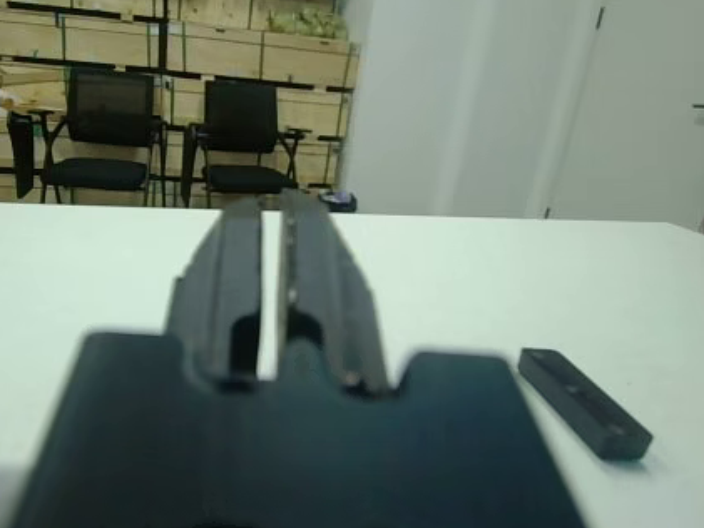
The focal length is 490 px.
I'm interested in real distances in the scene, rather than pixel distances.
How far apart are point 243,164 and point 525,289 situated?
91.53 inches

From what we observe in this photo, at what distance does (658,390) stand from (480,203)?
2.670m

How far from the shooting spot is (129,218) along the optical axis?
57.9 centimetres

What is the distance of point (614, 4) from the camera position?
255.7cm

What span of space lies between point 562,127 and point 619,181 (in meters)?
0.483

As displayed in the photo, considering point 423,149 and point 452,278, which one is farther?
point 423,149

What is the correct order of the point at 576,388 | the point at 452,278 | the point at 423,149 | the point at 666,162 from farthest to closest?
1. the point at 423,149
2. the point at 666,162
3. the point at 452,278
4. the point at 576,388

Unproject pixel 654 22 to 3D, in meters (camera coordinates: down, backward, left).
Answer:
(-1.061, -2.376, -1.308)

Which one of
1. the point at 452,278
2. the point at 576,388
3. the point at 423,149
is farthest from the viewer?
the point at 423,149

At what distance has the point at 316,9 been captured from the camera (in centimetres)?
274.0

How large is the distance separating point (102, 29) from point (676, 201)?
9.080 ft

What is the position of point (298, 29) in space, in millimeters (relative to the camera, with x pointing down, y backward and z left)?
(-1323, -2733, 296)

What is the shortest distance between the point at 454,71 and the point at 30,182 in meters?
2.213

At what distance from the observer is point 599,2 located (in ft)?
8.902

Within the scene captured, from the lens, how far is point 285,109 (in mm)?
2733

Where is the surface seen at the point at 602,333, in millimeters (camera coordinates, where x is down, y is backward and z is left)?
(59, -467, -210)

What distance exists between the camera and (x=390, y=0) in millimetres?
2516

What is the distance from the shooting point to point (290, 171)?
2.752 m

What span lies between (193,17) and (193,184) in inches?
35.43

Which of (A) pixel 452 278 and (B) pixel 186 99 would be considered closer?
(A) pixel 452 278

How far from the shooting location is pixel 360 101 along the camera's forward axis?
2653mm

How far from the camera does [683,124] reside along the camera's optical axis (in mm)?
2261
